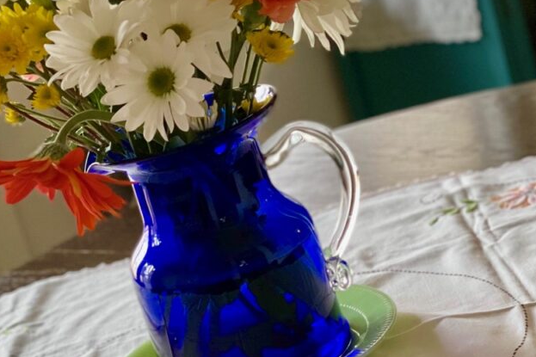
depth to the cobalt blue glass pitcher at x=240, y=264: 1160 mm
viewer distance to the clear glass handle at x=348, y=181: 1262 mm
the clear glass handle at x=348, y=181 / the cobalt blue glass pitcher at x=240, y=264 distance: 139 mm
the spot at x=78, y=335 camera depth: 1453 mm
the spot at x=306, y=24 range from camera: 1160 mm
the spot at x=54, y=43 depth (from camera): 1094 mm
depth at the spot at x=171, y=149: 1135 mm
